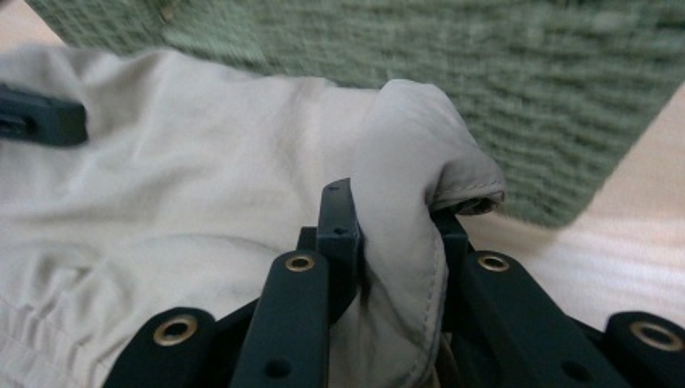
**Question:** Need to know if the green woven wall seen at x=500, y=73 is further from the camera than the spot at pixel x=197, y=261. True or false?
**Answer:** false

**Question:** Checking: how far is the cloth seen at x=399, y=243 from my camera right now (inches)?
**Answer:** 3.2 inches

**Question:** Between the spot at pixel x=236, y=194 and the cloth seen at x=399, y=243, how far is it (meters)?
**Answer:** 0.102 meters

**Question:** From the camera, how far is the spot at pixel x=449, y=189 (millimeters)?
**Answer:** 88 millimeters

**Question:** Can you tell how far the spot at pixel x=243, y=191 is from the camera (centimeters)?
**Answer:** 16.0 centimeters

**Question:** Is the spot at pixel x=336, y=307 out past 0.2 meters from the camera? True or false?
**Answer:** false

